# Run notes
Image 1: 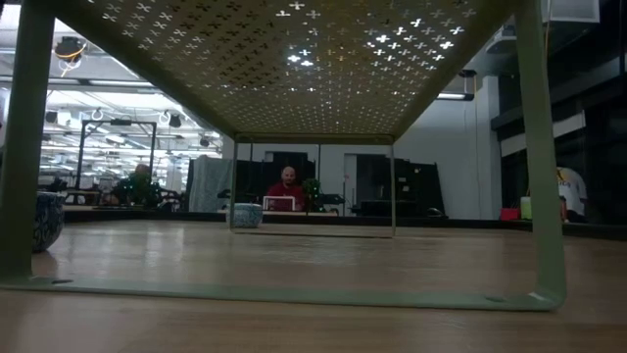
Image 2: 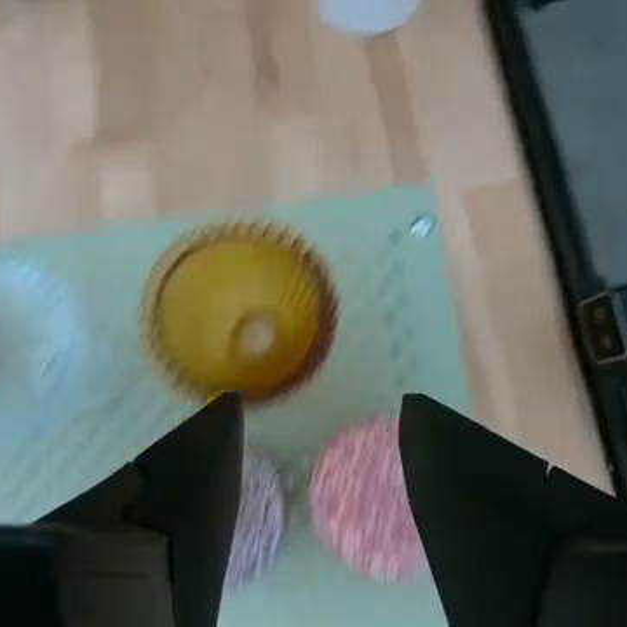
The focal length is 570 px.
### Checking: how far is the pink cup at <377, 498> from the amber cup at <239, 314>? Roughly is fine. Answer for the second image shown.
around 9 centimeters

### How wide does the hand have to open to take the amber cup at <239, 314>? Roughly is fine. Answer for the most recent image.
around 7 centimeters

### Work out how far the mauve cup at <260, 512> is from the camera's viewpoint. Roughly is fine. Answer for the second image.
around 23 centimeters

